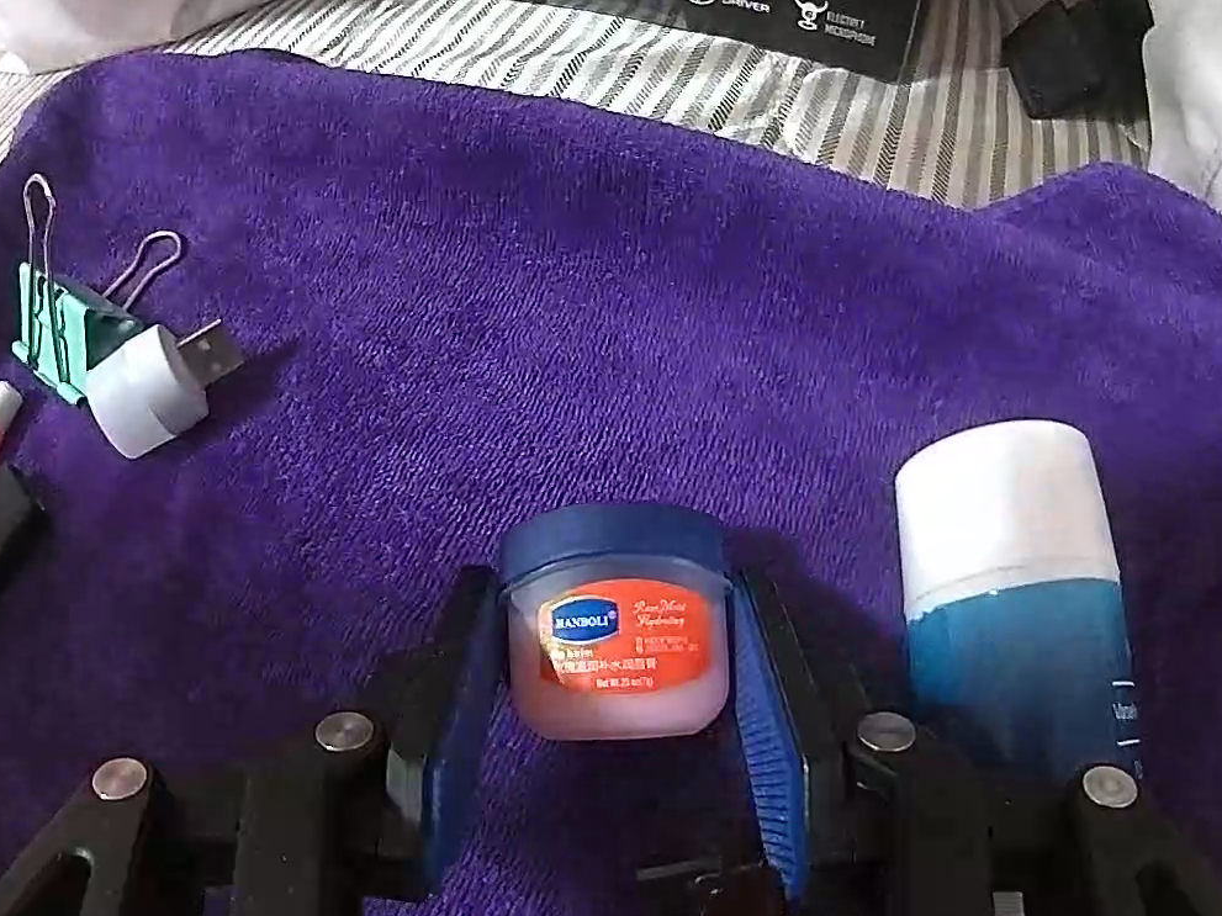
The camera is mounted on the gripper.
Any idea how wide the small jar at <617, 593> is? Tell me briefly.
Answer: Something like 3.3 centimetres.
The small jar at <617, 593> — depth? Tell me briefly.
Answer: About 10.8 centimetres.
